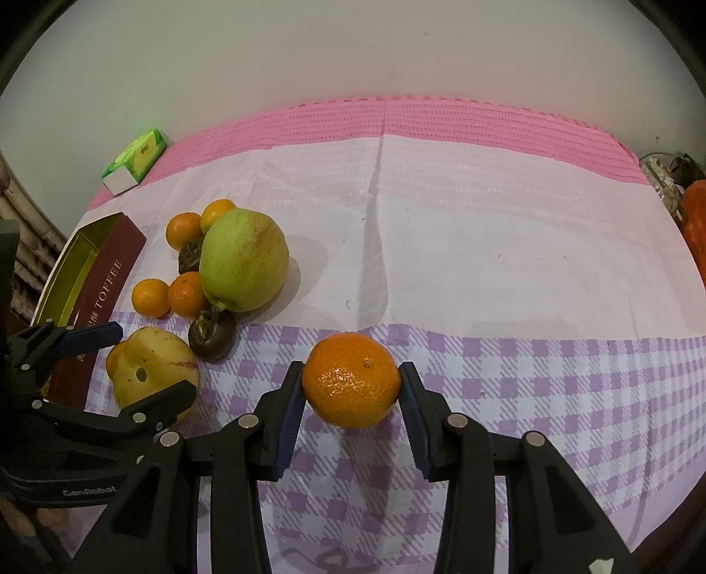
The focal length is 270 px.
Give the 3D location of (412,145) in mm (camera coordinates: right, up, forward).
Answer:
(70, 175, 268)

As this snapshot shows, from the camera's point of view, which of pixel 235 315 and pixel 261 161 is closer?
pixel 235 315

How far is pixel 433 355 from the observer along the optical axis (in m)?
0.147

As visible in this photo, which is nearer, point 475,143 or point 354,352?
point 354,352

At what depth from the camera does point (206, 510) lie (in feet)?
0.391

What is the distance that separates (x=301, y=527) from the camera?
0.114 metres

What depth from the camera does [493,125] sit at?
11.11 inches

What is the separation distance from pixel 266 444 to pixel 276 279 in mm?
114

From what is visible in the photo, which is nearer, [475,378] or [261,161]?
[475,378]

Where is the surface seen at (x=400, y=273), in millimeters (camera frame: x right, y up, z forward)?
(34, 18, 183)

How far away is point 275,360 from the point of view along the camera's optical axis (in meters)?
0.169

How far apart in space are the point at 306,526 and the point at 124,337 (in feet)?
0.749

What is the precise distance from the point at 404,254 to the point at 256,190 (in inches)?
7.01

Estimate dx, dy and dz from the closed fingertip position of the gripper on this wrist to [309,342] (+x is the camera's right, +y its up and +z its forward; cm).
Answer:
(-2.8, 0.9, 4.3)

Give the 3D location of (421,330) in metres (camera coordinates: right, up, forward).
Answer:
(0.042, -0.018, 0.155)

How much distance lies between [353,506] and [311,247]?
0.183 m

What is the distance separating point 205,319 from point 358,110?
356mm

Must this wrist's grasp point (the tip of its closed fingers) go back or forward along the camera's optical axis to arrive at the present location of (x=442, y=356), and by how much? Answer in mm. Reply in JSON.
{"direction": "forward", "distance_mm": 21}

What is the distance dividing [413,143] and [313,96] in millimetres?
225

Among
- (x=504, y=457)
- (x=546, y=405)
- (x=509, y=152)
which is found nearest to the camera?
(x=504, y=457)

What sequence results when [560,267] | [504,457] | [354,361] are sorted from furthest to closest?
[560,267]
[354,361]
[504,457]

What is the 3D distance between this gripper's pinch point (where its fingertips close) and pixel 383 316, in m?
0.042

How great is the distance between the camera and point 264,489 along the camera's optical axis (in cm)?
12.8

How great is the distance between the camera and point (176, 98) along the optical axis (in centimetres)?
33.2

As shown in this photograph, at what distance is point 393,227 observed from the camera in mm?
204

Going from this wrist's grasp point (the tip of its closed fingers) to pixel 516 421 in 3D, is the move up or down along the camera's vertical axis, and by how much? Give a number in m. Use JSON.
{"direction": "down", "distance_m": 0.036}

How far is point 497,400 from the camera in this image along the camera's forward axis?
0.444 ft
